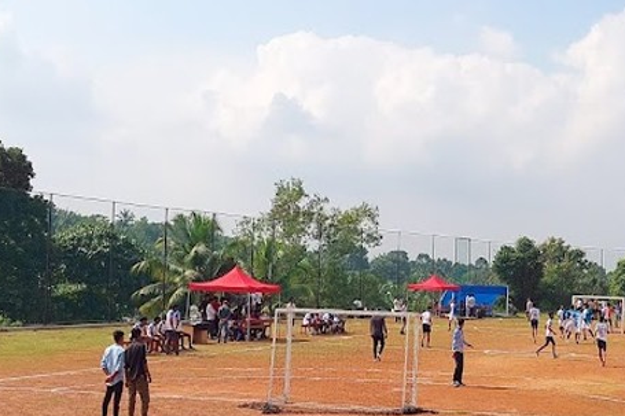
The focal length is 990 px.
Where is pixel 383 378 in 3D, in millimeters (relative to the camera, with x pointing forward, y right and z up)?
(29710, 2153, -5140)

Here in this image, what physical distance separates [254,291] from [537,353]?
11.8 metres

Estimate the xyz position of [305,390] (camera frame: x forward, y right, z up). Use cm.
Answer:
(2579, -18, -477)

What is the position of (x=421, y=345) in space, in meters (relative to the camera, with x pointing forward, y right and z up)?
(43.14, 4.75, -6.02)

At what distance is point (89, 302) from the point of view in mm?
52229

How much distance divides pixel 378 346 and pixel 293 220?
106 feet

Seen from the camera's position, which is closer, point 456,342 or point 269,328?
point 456,342

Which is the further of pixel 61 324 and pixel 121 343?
pixel 61 324

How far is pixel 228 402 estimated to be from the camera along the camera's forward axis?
2283cm

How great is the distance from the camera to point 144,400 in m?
18.8

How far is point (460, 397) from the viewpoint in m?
24.6

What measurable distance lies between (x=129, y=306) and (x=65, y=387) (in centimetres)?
2918

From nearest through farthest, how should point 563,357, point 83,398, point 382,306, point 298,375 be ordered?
point 83,398 < point 298,375 < point 563,357 < point 382,306

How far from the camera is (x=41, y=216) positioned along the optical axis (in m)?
50.7

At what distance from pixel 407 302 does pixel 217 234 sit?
19070 mm

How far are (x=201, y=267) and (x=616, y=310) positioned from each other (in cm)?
3122

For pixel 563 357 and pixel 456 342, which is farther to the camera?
pixel 563 357

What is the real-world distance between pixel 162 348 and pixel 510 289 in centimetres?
4661

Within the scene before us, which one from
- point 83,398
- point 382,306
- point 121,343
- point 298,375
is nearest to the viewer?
point 121,343

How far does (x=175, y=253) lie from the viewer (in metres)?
49.5

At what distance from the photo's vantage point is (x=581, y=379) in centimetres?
2969

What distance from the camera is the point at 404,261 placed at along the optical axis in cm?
7873

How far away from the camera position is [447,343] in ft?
149
